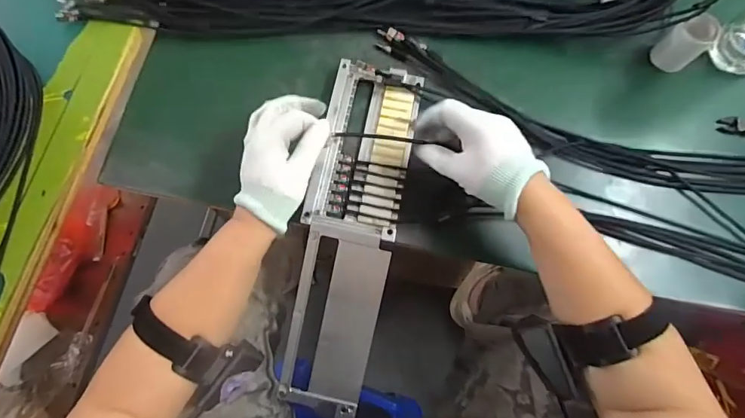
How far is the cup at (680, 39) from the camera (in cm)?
48.6
